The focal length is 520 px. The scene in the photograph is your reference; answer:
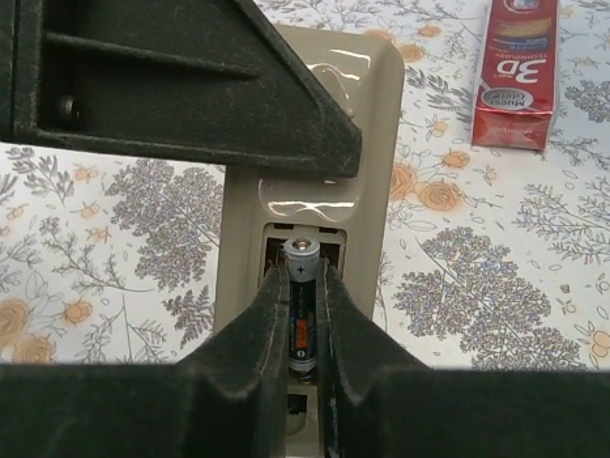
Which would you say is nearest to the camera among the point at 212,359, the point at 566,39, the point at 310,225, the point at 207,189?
the point at 212,359

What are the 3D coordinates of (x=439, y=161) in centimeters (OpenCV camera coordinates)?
(10.5, -5.3, 40.0)

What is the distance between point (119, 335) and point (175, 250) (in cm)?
7.2

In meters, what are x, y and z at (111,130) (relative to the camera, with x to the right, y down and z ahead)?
(-0.048, -0.024, 0.126)

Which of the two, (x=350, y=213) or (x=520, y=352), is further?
(x=520, y=352)

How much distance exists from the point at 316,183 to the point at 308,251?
0.020 metres

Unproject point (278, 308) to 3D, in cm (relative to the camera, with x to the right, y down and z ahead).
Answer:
(-0.6, 1.7, 11.2)

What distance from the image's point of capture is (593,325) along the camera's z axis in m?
0.308

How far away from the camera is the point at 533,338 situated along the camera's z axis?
1.015ft

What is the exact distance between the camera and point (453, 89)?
446 millimetres

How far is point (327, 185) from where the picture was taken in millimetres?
145

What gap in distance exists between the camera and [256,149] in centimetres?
13.1

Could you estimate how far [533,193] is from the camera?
370 millimetres

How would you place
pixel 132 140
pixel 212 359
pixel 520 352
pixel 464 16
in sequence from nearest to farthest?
pixel 212 359, pixel 132 140, pixel 520 352, pixel 464 16

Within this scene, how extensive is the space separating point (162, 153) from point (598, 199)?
33.8cm

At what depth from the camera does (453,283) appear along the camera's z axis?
13.32 inches

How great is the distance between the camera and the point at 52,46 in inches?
4.41

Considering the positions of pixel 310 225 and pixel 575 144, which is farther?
pixel 575 144

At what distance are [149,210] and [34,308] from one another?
0.109 metres

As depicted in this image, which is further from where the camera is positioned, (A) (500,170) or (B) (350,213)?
(A) (500,170)

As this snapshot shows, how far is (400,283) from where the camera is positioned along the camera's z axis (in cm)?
34.4

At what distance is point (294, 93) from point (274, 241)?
0.042m

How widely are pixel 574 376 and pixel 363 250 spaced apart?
0.114 metres
